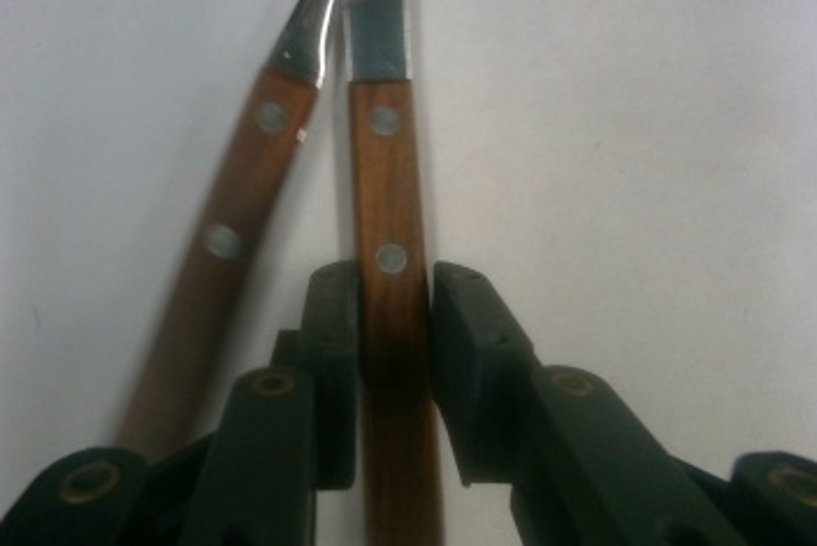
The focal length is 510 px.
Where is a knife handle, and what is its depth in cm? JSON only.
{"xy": [163, 412], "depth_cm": 9.6}
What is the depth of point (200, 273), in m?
0.109
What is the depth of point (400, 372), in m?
0.086
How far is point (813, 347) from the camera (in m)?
0.119
